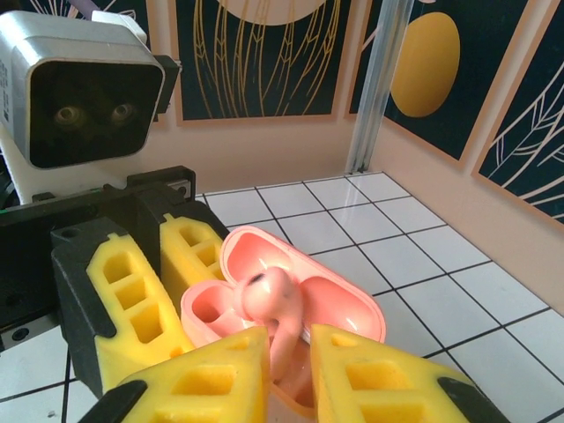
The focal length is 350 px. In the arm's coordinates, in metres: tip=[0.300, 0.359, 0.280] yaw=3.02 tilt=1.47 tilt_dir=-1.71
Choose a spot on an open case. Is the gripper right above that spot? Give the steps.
Open case: pixel (339, 304)
Where the gripper would land: (286, 360)
Offset right in the picture ~ 0.015 m
Offset up in the picture ~ 0.012 m
Picture right, in the arm's axes = (cos(yaw), sin(yaw)) = (cos(3.02), sin(3.02)) = (-0.993, 0.121)
Picture up, in the arm's axes = (-sin(yaw), cos(yaw)) = (-0.121, -0.993)
Move = offset right * picture right + offset up * picture up = 0.015 * (-0.993, 0.121) + 0.012 * (-0.121, -0.993) = (-0.016, -0.010) m
New position = tip + move = (0.300, 0.359) + (-0.016, -0.010) = (0.284, 0.349) m
Distance to move = sqrt((-0.016)**2 + (-0.010)**2) = 0.019 m
Lined up (within 0.02 m)? 0.019 < 0.02, so yes
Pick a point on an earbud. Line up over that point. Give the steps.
Earbud: pixel (269, 292)
Where the gripper would land: (286, 360)
Offset right in the picture ~ -0.006 m
Offset up in the picture ~ 0.007 m
Picture right, in the arm's axes = (cos(yaw), sin(yaw)) = (cos(3.02), sin(3.02)) = (-0.993, 0.121)
Picture up, in the arm's axes = (-sin(yaw), cos(yaw)) = (-0.121, -0.993)
Move = offset right * picture right + offset up * picture up = -0.006 * (-0.993, 0.121) + 0.007 * (-0.121, -0.993) = (0.005, -0.008) m
New position = tip + move = (0.300, 0.359) + (0.005, -0.008) = (0.305, 0.351) m
Distance to move = sqrt(0.005**2 + (-0.008)**2) = 0.009 m
Already lined up (within 0.02 m)? 0.009 < 0.02, so yes
